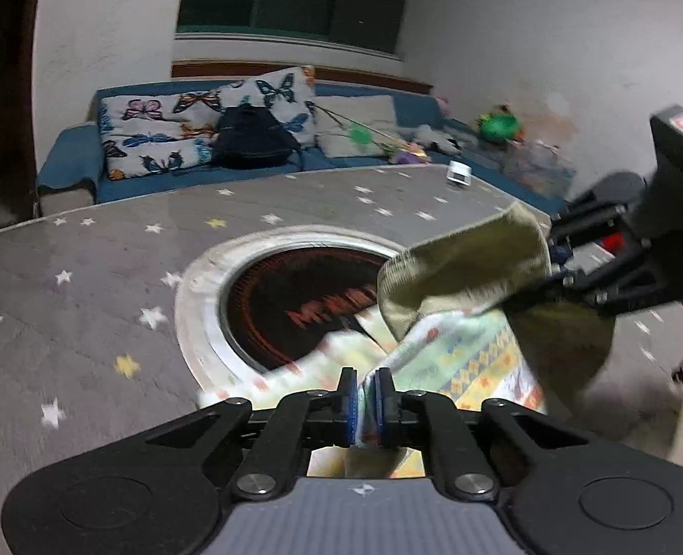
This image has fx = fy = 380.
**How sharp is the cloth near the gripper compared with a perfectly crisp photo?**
The cloth looks somewhat soft and blurry.

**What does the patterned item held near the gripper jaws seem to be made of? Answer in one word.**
Fabric

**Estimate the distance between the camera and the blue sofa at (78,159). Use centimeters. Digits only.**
101

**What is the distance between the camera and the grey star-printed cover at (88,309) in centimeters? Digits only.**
29

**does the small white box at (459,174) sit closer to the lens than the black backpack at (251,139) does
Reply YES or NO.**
YES

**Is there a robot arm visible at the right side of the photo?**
Yes, a black robot arm reaches in from the right.

